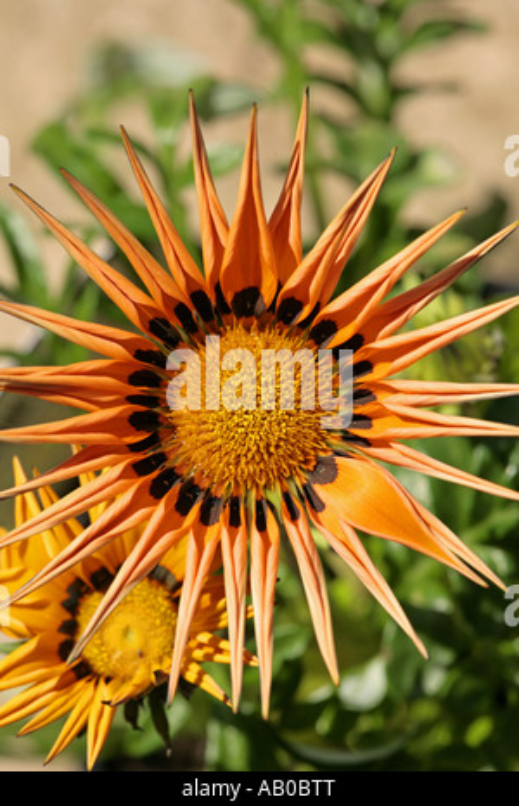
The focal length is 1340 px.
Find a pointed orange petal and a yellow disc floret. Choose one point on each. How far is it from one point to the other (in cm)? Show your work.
Pointed orange petal: pixel (263, 592), depth: about 17.7 cm
Yellow disc floret: pixel (249, 410), depth: about 19.2 cm
Gap in the image plane: about 2.4 cm
Depth gap = 19.2 - 17.7 = 1.5 cm
Total distance = sqrt(gap in the image plane^2 + depth gap^2) = sqrt(2.4^2 + 1.5^2) = 2.8 cm
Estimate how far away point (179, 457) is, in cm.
19.7
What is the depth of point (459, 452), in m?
0.248
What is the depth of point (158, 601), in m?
0.199
